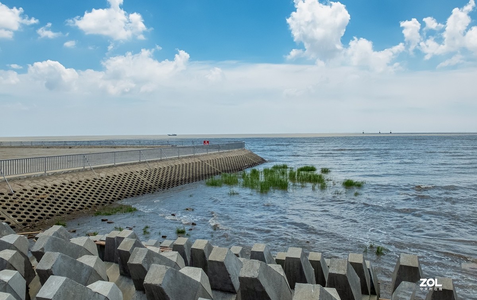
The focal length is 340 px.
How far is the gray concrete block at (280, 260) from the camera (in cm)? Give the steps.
Edges: (282, 252), (282, 267)
Real span ≈ 26.9 cm
Apparent span = 267 - 252 = 15 px
Depth = focal length × real span / apparent span = 340 × 26.9 / 15 = 609.7 cm
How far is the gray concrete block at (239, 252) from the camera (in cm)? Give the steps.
Edges: (230, 247), (247, 258)
Real span ≈ 34.7 cm
Apparent span = √((247 - 230)² + (258 - 247)²) = 20 px
Depth = focal length × real span / apparent span = 340 × 34.7 / 20 = 589.9 cm
